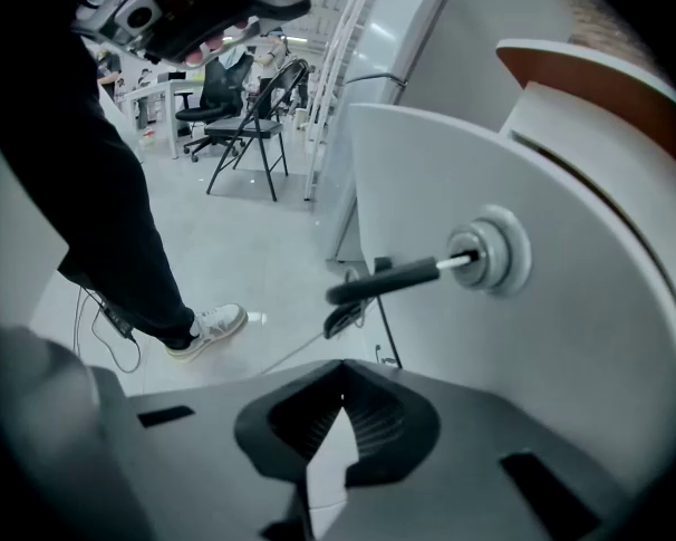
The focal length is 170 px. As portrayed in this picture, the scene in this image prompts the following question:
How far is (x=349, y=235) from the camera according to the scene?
0.650m

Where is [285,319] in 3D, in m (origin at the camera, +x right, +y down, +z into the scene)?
(-0.190, 0.175, 0.577)

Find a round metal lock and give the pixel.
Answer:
[494, 253]

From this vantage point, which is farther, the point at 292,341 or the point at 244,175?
the point at 244,175

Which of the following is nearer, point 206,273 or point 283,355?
point 283,355

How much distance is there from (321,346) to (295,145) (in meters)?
2.179

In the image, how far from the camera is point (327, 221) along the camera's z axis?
0.694 metres

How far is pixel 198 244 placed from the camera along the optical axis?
26.25 inches

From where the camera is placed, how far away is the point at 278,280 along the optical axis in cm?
66.2

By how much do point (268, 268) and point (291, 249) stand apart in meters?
0.147

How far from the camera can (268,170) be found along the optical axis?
2.687 ft

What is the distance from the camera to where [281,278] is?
0.670 m

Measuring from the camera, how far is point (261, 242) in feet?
2.484

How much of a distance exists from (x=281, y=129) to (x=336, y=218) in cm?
87.7

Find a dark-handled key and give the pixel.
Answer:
[394, 278]

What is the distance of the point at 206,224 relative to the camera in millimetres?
745

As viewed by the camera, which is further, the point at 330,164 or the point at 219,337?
the point at 330,164

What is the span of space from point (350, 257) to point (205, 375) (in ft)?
2.340

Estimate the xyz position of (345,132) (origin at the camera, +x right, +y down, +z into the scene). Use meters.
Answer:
(0.022, -0.489, 0.499)
